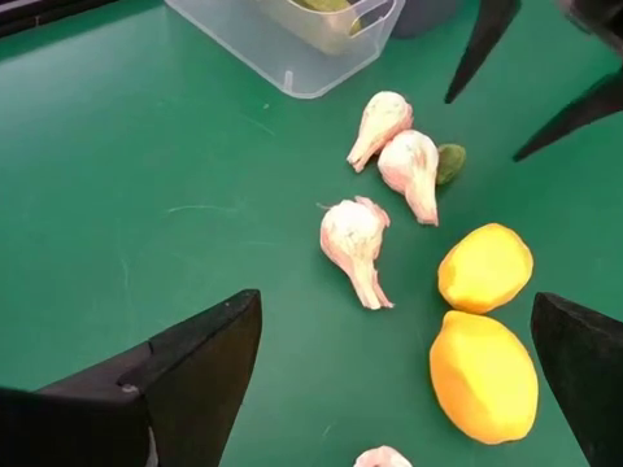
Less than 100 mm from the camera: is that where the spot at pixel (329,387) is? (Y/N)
N
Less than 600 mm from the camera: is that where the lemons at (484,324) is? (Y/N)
Y
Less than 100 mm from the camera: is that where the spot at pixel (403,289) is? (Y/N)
N
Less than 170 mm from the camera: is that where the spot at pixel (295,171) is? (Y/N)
N
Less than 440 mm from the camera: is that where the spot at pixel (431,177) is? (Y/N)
Y
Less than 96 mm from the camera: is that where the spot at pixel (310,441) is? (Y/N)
N
